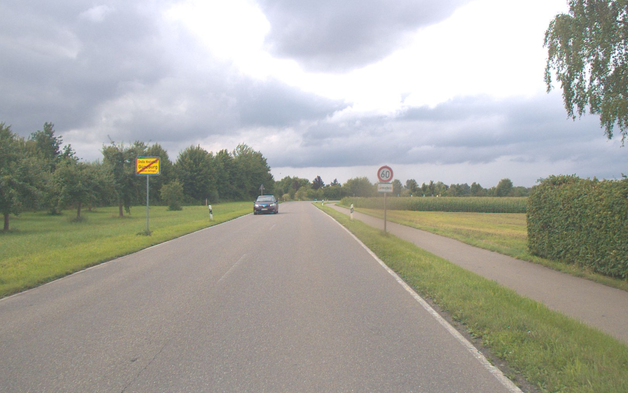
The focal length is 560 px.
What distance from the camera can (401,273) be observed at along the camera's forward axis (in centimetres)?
1099

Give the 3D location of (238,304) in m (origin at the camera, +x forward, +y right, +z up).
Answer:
(7.78, -1.05, -1.41)

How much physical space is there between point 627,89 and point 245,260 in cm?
1211

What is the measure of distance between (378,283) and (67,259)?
813 cm

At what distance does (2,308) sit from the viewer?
7.70 metres

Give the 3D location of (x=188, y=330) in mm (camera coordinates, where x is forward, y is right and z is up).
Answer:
(6209, -1376, -1398)

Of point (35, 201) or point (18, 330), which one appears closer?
point (18, 330)

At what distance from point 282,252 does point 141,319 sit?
7680 millimetres

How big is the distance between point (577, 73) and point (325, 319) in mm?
10365

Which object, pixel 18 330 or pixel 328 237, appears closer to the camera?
pixel 18 330

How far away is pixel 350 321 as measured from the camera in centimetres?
672

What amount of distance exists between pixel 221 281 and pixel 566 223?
10723mm

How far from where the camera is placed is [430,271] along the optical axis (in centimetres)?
1066

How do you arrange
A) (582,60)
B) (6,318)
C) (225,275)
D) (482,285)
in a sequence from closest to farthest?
1. (6,318)
2. (482,285)
3. (225,275)
4. (582,60)

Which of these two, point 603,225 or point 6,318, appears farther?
point 603,225

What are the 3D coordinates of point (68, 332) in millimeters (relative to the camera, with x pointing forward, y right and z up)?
(6268, -2710, -1433)

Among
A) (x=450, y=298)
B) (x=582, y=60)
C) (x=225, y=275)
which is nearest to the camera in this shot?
(x=450, y=298)

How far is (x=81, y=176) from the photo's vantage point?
41129 millimetres

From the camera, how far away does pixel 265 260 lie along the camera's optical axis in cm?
1253

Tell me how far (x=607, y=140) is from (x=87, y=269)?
15021 mm

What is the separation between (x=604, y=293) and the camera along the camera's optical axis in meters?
11.9

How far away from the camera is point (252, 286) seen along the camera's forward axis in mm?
9263

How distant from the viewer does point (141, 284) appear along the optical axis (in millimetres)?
9480
